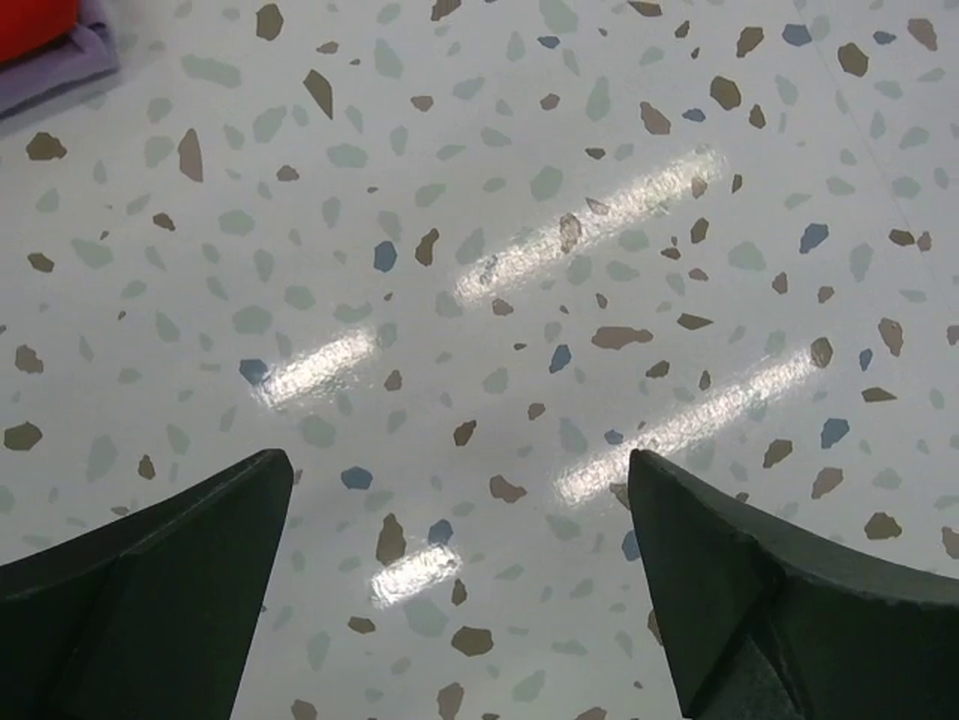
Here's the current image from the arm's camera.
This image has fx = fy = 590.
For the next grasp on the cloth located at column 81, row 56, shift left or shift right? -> From the hand's current position, the cloth located at column 81, row 56 is to the left.
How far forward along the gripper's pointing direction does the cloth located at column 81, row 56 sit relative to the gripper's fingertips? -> In the pointing direction, the distance still to close between the jaws and the cloth located at column 81, row 56 is 210 mm.
